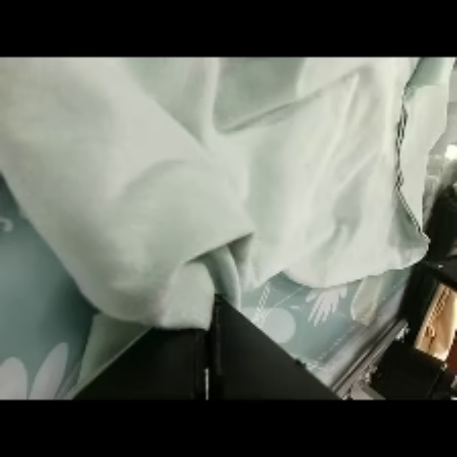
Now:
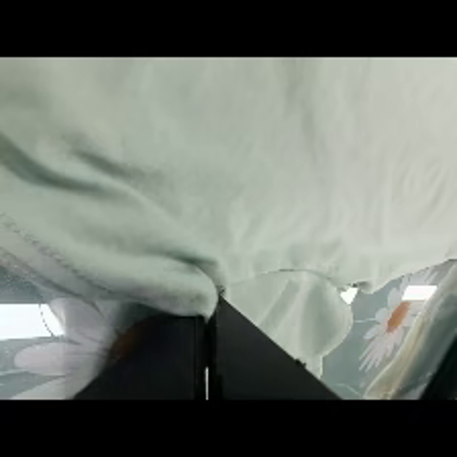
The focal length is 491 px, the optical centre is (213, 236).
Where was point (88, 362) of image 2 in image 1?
out of view
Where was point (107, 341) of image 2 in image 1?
out of view
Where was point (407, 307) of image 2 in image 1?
hidden
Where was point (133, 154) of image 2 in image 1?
out of view
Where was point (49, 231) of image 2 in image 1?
out of view
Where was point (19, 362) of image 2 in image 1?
out of view
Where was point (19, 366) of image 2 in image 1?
out of view
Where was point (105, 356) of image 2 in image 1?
out of view
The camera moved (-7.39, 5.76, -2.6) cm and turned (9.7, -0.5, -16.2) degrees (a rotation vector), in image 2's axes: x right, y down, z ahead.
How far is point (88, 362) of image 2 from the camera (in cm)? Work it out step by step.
Match in image 1: out of view, so can't triangulate
Depth by eye ≈ 19.0 cm
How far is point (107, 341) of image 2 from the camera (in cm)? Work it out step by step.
Match in image 1: out of view, so can't triangulate
Depth by eye ≈ 19.2 cm
